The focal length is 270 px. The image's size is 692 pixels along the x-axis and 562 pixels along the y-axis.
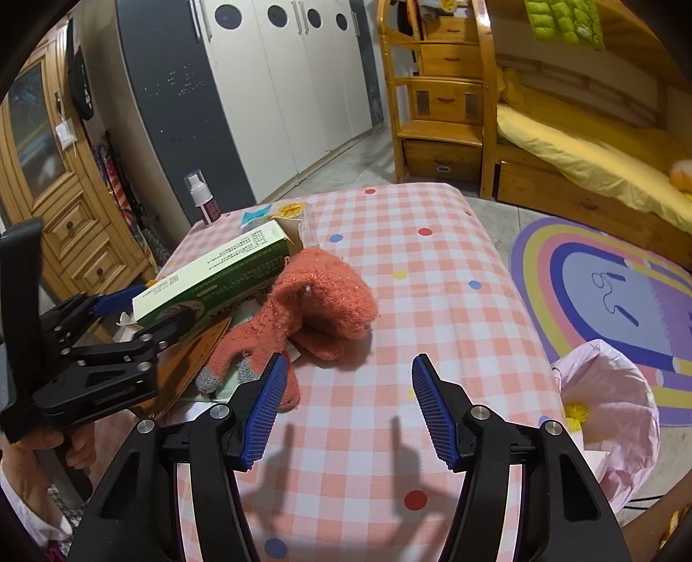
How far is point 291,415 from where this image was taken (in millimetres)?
162

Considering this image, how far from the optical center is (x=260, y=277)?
200mm

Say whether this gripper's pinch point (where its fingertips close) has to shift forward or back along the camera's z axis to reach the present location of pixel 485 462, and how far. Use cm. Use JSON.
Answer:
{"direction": "back", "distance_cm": 7.6}

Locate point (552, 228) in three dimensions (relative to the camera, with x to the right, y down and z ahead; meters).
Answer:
(0.872, -0.285, 0.878)

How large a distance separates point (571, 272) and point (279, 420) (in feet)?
3.32

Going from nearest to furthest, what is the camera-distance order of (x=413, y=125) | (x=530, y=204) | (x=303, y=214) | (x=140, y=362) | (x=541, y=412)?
(x=140, y=362)
(x=541, y=412)
(x=303, y=214)
(x=530, y=204)
(x=413, y=125)

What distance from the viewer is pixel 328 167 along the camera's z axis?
5.339 ft

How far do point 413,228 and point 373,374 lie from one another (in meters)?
0.17

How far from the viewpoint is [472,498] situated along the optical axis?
0.04 meters

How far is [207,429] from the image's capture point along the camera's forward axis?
6.4 cm

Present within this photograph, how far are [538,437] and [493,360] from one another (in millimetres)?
111

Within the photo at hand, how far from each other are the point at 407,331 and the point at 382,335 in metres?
0.02

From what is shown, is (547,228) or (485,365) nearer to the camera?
(485,365)

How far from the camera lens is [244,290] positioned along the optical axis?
0.20 metres

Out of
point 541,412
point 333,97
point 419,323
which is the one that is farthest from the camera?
point 333,97

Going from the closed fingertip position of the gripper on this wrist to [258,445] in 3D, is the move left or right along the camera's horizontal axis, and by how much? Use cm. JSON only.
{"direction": "left", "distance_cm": 3.1}

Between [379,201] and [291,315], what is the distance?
0.776ft

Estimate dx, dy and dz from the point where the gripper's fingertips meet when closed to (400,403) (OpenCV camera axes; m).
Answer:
(0.031, 0.032, 0.028)

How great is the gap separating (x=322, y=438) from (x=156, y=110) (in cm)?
114.5

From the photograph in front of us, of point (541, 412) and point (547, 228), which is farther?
point (547, 228)

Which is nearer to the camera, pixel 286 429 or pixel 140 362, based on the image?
pixel 140 362

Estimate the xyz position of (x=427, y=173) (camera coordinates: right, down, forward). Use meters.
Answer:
(0.412, -0.635, 1.262)

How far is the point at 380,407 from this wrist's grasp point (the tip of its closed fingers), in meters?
0.05

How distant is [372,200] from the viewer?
13.54 inches

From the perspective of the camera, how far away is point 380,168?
1.49 metres

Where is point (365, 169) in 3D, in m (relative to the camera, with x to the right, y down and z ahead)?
(0.098, -0.761, 1.506)

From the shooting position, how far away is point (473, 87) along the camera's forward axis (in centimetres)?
95.8
